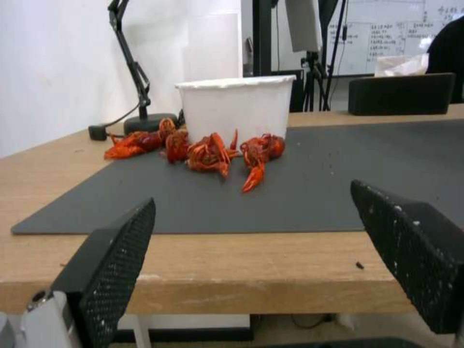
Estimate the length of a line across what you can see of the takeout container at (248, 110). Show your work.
True size ≈ 17.9 cm
Edges: (184, 114), (288, 108)
Size in pixels = sqrt((288 - 184)^2 + (114 - 108)^2) = 104 px
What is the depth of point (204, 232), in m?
0.209
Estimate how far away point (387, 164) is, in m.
0.322
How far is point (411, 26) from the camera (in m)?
2.312
